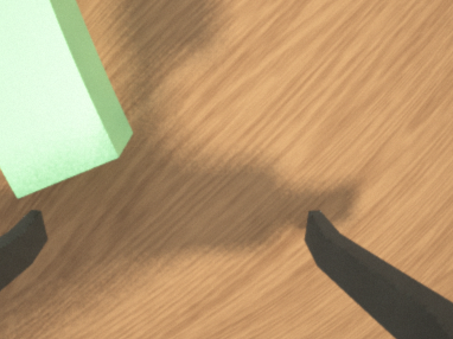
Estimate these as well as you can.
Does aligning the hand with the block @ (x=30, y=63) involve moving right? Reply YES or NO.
NO
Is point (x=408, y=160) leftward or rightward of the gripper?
Right
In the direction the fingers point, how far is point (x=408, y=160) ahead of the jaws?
0.4 in
